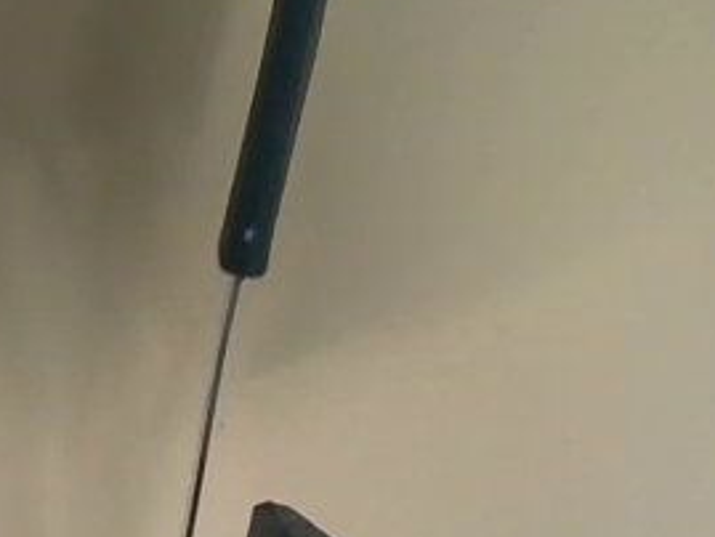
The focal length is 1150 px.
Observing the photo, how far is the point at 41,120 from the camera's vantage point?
0.16 meters

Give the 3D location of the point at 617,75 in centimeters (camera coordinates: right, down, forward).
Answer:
(3.5, -2.7, 18.0)

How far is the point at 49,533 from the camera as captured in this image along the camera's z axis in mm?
175

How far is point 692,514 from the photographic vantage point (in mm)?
195

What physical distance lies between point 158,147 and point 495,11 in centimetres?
5.1

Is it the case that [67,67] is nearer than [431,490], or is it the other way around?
[67,67]

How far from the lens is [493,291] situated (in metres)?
0.18

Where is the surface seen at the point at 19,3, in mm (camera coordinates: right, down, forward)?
(-48, -38, 161)

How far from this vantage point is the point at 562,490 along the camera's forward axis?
0.19m

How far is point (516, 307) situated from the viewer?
0.18 meters

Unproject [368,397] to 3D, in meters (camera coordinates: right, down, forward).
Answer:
(0.001, 0.020, 0.182)

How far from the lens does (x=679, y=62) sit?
18.1 cm

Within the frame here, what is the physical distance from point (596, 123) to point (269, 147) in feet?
0.16

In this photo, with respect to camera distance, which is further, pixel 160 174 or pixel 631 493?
pixel 631 493

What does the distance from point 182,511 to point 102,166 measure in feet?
0.18

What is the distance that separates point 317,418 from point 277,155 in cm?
4.2

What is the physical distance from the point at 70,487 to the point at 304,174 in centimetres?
6.0

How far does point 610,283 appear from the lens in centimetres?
18.5

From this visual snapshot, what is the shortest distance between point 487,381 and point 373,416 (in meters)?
0.02

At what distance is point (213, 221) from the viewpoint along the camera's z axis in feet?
0.56
